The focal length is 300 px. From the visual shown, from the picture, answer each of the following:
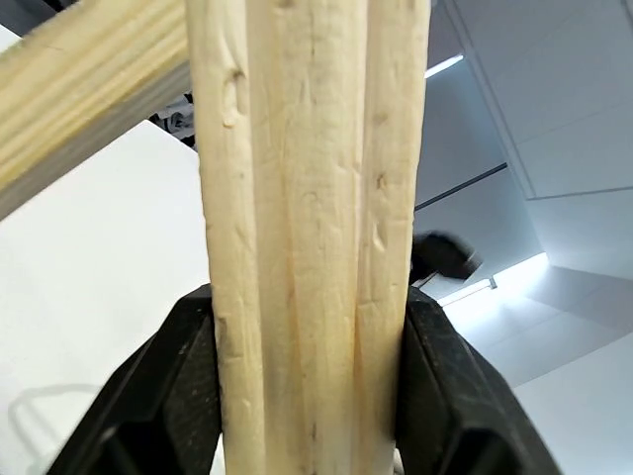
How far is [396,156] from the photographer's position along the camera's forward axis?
0.210ft

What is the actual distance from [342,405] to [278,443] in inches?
0.75

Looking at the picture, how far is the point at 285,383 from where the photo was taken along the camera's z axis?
69 millimetres

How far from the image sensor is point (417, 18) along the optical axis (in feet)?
0.201

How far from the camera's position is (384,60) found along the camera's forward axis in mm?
61

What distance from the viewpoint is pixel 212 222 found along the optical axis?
64 mm

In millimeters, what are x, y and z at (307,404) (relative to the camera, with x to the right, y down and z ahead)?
(-2, 34, 70)

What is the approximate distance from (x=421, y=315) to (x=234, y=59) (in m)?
0.066

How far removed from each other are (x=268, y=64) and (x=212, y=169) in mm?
24

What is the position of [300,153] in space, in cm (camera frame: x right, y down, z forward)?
(-0.3, -2.2, 6.2)

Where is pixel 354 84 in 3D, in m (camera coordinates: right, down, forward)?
(0.008, -0.035, 0.061)

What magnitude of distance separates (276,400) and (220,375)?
0.014 metres

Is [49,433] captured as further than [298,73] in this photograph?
Yes

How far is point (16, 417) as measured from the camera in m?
0.204

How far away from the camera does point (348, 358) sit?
2.68 inches

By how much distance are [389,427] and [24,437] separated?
0.266 metres

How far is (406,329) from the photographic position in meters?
0.068

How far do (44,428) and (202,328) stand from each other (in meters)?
0.256

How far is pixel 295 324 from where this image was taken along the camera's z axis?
0.218 ft

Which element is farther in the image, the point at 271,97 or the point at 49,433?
the point at 49,433

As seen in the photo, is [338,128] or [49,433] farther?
[49,433]
